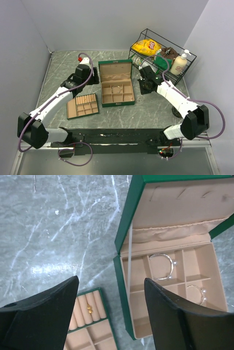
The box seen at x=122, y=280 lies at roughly 28.7 cm from the camera.
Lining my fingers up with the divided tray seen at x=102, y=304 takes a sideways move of 2.4 cm left.
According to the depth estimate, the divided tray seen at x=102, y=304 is 30.9 cm from the camera.
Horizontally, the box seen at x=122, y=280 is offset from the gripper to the right.
